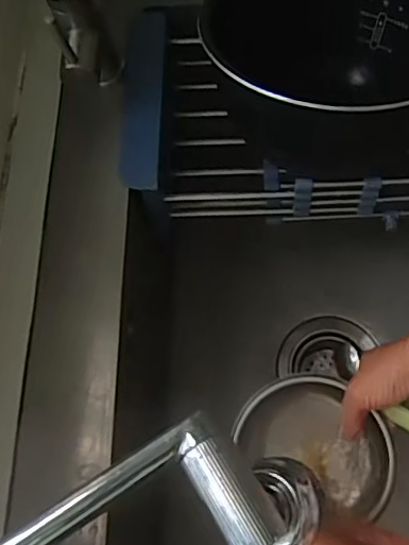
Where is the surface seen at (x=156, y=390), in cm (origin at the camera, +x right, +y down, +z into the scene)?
(-4.9, 12.4, 66.0)

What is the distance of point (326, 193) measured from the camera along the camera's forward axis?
522 mm

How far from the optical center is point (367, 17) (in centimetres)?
55.1

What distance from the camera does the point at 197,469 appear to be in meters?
0.287

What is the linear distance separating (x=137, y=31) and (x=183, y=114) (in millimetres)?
91

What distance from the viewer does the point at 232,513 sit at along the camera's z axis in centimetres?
27.8

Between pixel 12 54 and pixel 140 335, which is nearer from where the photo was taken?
pixel 12 54

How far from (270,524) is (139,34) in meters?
0.468

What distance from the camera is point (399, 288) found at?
674mm

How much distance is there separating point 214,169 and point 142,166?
0.113 meters

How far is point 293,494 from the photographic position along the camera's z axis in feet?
1.018

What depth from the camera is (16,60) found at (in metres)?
0.553

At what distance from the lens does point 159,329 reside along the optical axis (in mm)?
659

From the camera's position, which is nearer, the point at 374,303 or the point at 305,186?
the point at 305,186

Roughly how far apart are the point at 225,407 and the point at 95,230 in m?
0.273

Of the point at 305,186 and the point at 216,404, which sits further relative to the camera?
the point at 216,404

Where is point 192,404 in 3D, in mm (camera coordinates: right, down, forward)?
(-11, 141, 669)

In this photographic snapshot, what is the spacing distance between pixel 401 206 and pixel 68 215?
296 millimetres

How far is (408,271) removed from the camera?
0.662 metres

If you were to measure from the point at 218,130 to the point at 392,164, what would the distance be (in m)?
0.175

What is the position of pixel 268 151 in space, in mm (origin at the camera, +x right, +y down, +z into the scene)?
(65, -122, 599)
